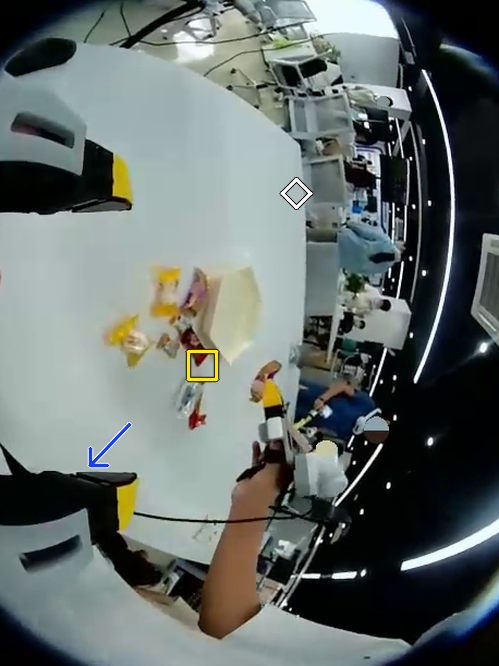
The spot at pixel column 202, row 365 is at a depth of 460 millimetres.
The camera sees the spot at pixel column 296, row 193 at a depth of 817 millimetres.
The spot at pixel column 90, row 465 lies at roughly 237 millimetres from the camera.
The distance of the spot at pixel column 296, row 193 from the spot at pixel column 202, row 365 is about 793 millimetres.
